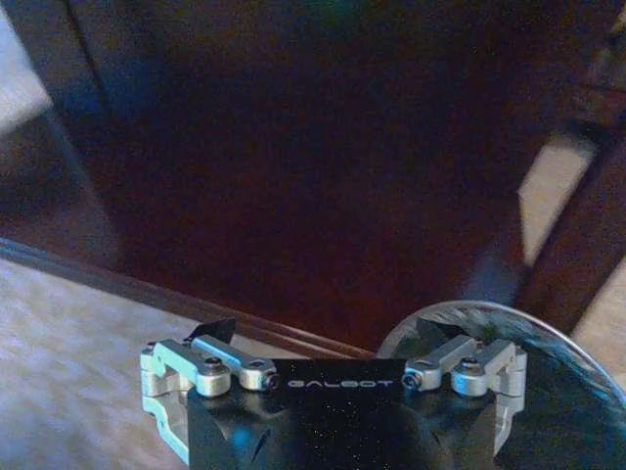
point x=564, y=439 depth value: 39.4 cm
point x=549, y=430 depth value: 41.0 cm
estimated 3D distance, point x=549, y=430 to point x=564, y=439: 1.7 cm
